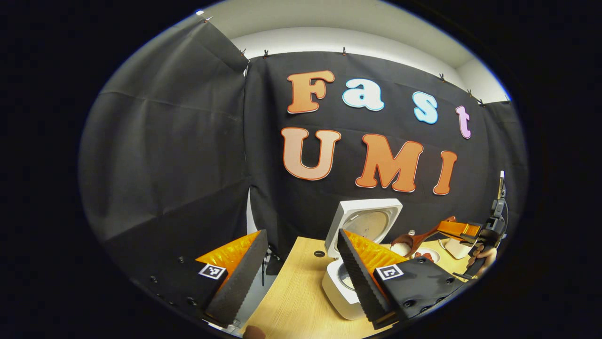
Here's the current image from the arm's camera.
Tell me the distance from the camera to pixel (304, 200).
Options: 169.8 cm | 83.8 cm
Answer:
83.8 cm
quick q: pixel (331, 276) farther from cam than pixel (294, 166)?
Options: No | Yes
Answer:
No
What distance separates pixel (331, 76) from pixel (331, 276)?
Options: 48.7 cm | 106.3 cm | 22.4 cm
Answer:
106.3 cm
